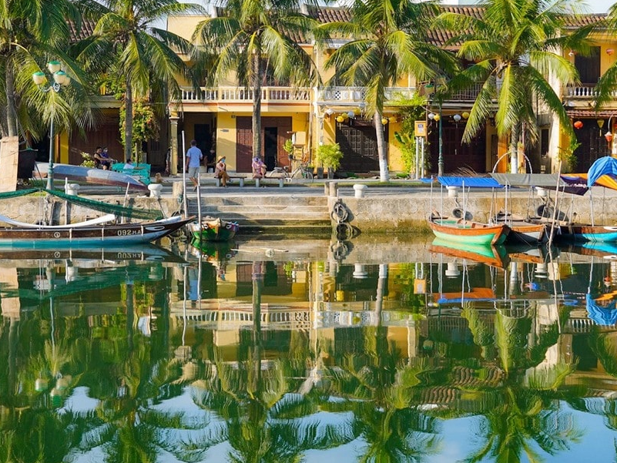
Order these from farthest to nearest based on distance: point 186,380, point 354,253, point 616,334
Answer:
point 354,253 > point 616,334 > point 186,380

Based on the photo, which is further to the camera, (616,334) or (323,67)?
(323,67)

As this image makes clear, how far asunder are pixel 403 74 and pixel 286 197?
21.0 feet

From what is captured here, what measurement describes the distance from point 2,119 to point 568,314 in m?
19.8

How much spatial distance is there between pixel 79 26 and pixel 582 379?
21.4 m

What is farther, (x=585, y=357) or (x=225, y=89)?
(x=225, y=89)

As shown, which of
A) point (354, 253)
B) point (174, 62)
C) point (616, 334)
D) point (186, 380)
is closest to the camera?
point (186, 380)

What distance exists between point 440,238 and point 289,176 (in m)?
10.7

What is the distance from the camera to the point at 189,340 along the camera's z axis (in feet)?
45.7

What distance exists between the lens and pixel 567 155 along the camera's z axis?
33.7 metres

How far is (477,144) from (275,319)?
2601 centimetres

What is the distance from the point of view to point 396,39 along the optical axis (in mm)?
29902

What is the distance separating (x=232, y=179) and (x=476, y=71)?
884 cm

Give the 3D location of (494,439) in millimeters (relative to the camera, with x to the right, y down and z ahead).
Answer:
(1779, 1994, 9549)

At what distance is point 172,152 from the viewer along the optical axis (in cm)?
3742

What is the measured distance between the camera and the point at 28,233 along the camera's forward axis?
24654 millimetres

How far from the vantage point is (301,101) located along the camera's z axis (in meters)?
38.1

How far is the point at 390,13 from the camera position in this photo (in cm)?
3028

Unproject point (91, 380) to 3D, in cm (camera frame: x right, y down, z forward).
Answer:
(-252, 173, 1178)

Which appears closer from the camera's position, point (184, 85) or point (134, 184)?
point (134, 184)

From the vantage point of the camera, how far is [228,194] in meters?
29.1

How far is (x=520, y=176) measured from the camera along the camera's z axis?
26.6 m

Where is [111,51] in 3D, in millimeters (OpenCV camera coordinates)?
(-6231, -5705, 31827)
